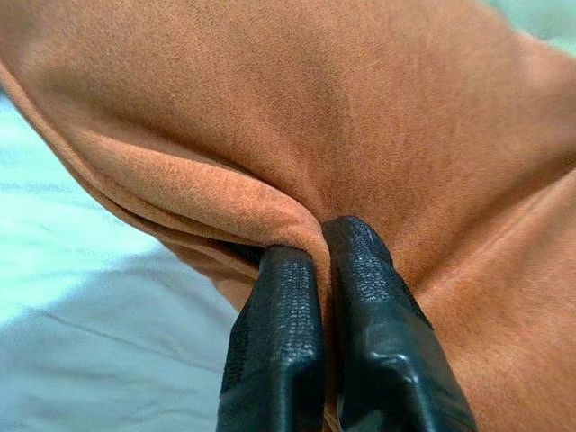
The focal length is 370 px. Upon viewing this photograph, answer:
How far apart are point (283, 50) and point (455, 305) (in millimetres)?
81

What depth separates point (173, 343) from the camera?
0.332 m

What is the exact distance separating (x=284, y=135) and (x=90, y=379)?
305 millimetres

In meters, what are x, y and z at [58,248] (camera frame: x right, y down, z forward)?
(-0.246, 0.035, 0.389)

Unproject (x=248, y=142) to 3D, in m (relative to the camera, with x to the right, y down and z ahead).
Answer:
(-0.010, -0.019, 0.091)

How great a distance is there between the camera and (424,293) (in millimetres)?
100

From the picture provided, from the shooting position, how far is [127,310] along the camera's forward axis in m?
0.348

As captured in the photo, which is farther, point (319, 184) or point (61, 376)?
point (61, 376)

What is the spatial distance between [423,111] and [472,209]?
3.4cm

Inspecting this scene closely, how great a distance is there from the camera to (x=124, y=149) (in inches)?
3.53

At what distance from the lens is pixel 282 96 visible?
0.308ft

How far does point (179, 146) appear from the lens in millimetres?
93

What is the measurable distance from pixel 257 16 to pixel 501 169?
8.7 cm

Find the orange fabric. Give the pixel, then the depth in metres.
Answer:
(343, 116), 0.099 metres

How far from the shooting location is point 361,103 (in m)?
0.100

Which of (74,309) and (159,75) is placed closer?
(159,75)

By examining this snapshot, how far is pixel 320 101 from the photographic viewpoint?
0.317 ft
